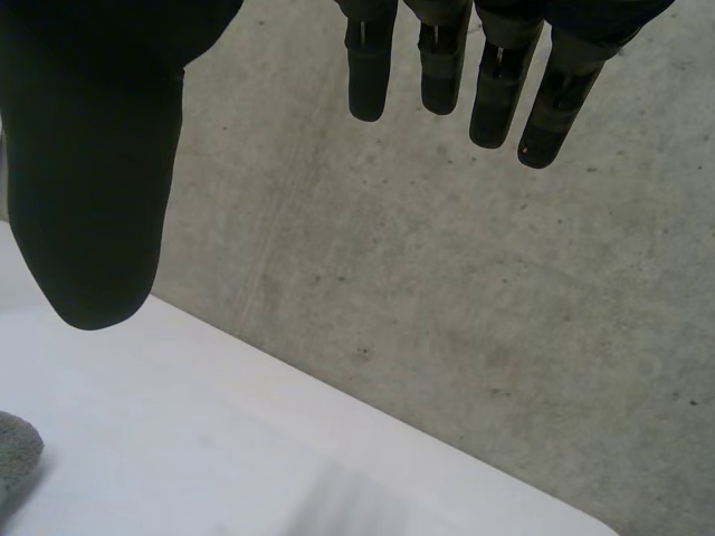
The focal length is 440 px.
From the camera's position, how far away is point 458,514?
0.547m

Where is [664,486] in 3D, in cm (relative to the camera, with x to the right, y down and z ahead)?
(42.7, 30.6, 60.0)

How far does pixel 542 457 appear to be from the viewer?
0.637 metres

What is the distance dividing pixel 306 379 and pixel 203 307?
0.219 m

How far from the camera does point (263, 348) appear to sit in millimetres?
732

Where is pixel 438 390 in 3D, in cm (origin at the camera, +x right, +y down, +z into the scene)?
(12.8, 19.1, 66.5)

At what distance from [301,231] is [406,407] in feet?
1.045

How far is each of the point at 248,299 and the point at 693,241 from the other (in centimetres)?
64.1

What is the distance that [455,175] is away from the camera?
24.78 inches

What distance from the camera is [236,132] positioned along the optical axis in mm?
708

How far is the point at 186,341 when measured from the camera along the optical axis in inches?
26.93

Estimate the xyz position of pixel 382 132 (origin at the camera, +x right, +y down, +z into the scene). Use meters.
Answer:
(0.043, -0.195, 0.649)

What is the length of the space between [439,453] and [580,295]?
0.302 metres

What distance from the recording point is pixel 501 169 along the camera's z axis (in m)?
0.613

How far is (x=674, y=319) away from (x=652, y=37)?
0.365m

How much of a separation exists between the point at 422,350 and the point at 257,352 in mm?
269

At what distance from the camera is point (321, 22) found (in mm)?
657

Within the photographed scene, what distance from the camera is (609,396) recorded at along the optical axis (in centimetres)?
60.5
